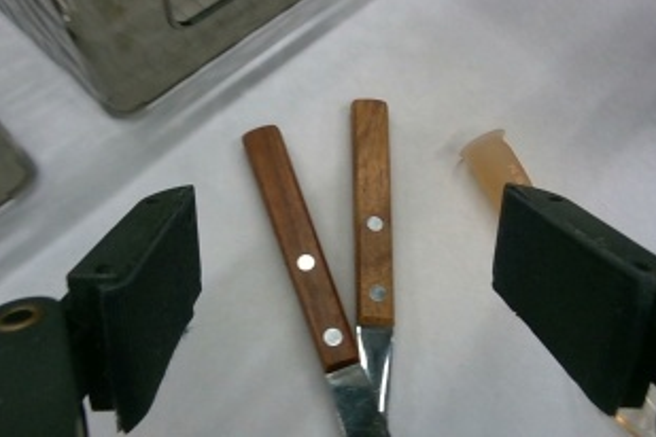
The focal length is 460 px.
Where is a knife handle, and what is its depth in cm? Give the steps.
Pixel: (264, 143)
Endpoints: (258, 130), (343, 366)
Size in the image = sqrt((343 - 258)^2 + (366 - 130)^2) = 251 px
Physical size: about 9.5 cm
Depth = focal length * physical size / size in the image = 460 * 9.5 / 251 = 17.4 cm
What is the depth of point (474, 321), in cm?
17.4
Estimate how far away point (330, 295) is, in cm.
16.0
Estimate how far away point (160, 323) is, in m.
0.080
